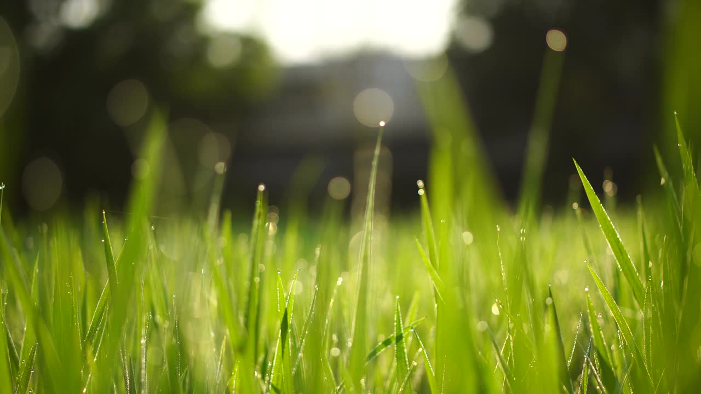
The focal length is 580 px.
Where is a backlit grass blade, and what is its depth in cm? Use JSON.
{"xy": [363, 276], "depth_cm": 14.6}
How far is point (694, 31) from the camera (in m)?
0.149
